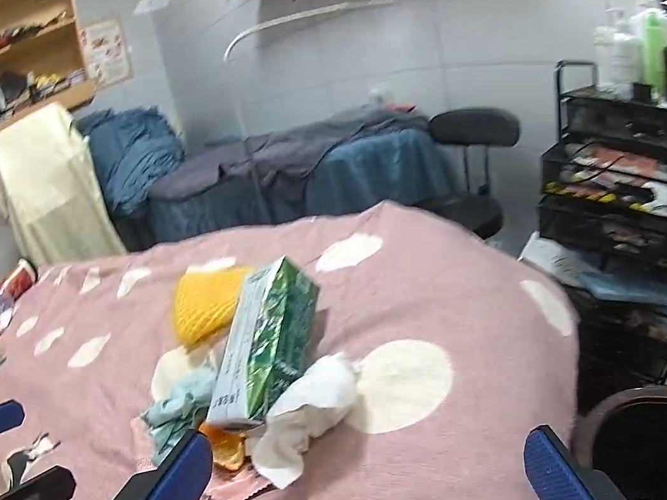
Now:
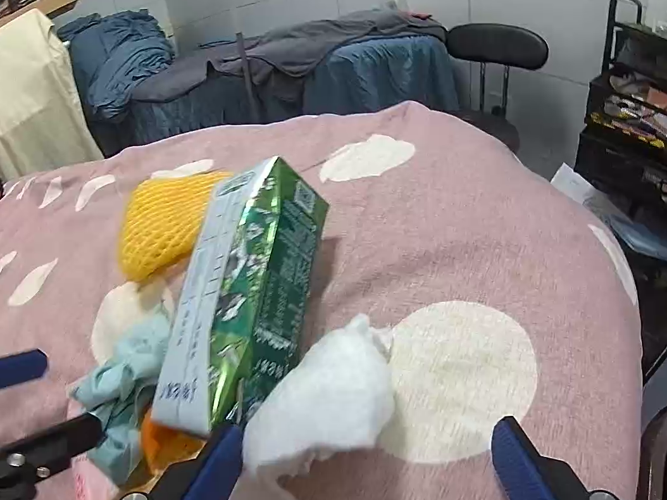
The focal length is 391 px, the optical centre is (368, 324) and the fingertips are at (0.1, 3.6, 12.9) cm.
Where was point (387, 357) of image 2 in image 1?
[356, 375]
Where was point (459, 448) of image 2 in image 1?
[399, 422]
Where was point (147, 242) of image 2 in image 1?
[195, 317]
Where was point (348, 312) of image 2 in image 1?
[333, 353]
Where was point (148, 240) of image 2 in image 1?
[195, 316]
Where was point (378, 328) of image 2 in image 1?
[352, 360]
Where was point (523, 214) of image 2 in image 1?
[456, 279]
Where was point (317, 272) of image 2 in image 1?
[314, 331]
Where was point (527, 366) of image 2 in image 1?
[446, 373]
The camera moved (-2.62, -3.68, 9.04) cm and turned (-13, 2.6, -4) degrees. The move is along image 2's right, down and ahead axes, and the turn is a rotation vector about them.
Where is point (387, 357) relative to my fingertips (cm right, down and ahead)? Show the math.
Same point in image 1: (356, 375)
Lens distortion: small
Corrected for the turn = (356, 375) rotated by (13, -2.6, 4) degrees = (338, 284)
Shift in y = 284 - 357 = -73 px
Pixels from centre = 284 - 324 = -40 px
Depth = (focal length × move down - pixels from centre × move ahead) / shift = (391 × (-3.68) - (-40) × 9.04) / (-73) = (-1438.88 - (-361.6)) / (-73) = -1077.28 / (-73) = 14.8 cm
Right of the camera = (x - centre x) × depth / focal length = (387 - 368) × 14.8 / 391 = 0.7 cm
Down from the camera = (y - centre y) × depth / focal length = (357 - 324) × 14.8 / 391 = 1.2 cm
From the fingertips = (right, down, depth) - fingertips = (0.7, 1.2, 14.8) - (0.1, 3.6, 12.9) = (0.6, -2.4, 1.9) cm
Would the fingertips close on that exact spot? no
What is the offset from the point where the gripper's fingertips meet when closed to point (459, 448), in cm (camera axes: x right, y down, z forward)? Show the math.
Same point in image 1: (399, 422)
Lens distortion: small
Corrected for the turn = (399, 422) rotated by (13, -2.6, 4) degrees = (377, 332)
Shift in y = 332 - 448 = -116 px
Pixels from centre = 332 - 324 = 8 px
Depth = (focal length × move down - pixels from centre × move ahead) / shift = (391 × (-3.68) - 8 × 9.04) / (-116) = (-1438.88 - 72.32) / (-116) = -1511.2 / (-116) = 13.0 cm
Right of the camera ≈ 3.2 cm
Down from the camera ≈ 4.4 cm
From the fingertips = (right, down, depth) - fingertips = (3.2, 4.4, 13.0) - (0.1, 3.6, 12.9) = (3.1, 0.8, 0.1) cm
Would the fingertips close on that exact spot? maybe
